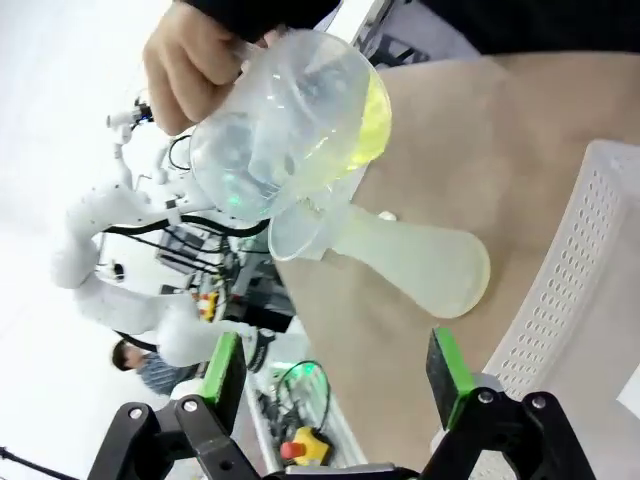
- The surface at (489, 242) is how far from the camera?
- approximately 38.7 cm
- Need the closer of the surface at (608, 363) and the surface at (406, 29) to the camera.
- the surface at (608, 363)
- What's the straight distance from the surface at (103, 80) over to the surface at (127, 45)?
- approximately 45.6 cm
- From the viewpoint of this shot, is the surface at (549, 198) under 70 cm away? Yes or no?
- yes
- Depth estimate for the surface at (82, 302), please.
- approximately 70.9 cm
